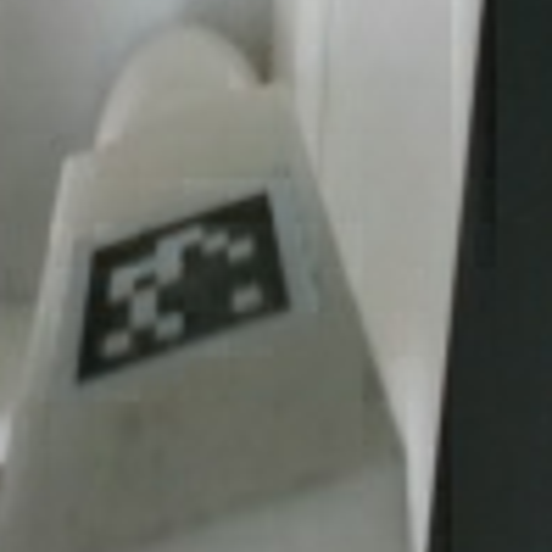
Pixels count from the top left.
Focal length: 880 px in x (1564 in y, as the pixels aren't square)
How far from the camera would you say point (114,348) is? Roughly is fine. 8 centimeters.
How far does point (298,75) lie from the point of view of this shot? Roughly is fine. 12 centimeters.
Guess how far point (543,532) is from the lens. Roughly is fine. 18 centimeters.
